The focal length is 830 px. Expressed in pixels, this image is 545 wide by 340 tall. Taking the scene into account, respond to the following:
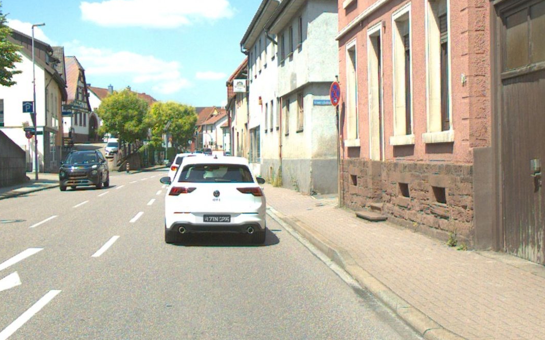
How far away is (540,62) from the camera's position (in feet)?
32.6

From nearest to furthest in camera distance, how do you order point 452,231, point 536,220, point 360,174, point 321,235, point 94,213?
point 536,220 → point 452,231 → point 321,235 → point 360,174 → point 94,213

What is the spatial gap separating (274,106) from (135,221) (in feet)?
58.2

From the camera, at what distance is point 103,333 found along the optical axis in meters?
7.08

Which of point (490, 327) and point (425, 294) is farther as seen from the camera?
point (425, 294)

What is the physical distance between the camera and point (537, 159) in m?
9.82

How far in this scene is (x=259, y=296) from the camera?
361 inches

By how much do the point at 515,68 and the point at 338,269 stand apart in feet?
11.2

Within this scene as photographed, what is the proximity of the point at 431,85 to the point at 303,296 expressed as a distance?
5441 millimetres

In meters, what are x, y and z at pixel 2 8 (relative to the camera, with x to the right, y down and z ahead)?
(-13.75, -7.84, 41.67)

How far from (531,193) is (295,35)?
18247 mm

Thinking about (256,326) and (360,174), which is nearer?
(256,326)

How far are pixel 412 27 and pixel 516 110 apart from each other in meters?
3.85

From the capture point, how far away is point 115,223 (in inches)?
701

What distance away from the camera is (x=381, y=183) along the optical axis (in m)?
17.3

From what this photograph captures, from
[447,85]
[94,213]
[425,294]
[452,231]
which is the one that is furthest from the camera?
[94,213]

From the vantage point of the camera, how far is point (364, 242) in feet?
42.4

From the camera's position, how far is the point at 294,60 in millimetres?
28221

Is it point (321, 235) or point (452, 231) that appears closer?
point (452, 231)

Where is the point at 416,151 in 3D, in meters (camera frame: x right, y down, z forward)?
(2.45, -0.30, 14.25)

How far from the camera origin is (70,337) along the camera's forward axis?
22.5 ft

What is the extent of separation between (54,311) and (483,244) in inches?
237

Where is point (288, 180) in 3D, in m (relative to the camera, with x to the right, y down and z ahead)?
(0.57, 0.35, 30.63)
